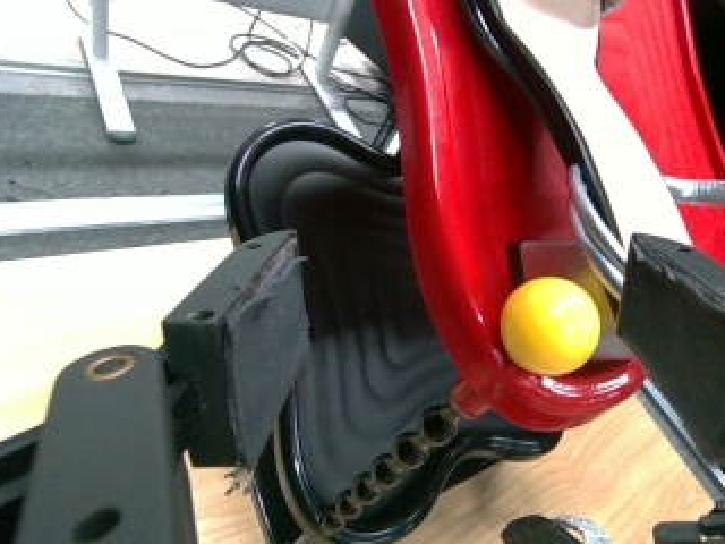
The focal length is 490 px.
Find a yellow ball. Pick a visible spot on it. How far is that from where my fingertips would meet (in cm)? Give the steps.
Where the fingertips would meet: pixel (476, 281), depth: about 11.2 cm
Yellow ball: pixel (551, 316), depth: about 15.3 cm
Ahead = object depth - fingertip depth = 15.3 - 11.2 = 4.1 cm
Right of the fingertips: about 2.7 cm
Down from the fingertips: about 1.2 cm
Distance = sqrt(ahead^2 + right^2 + down^2) = sqrt(4.1^2 + 2.7^2 + 1.2^2) = 5.1 cm
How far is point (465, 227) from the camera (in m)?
0.17
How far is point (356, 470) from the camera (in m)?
0.34
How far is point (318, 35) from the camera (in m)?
2.23
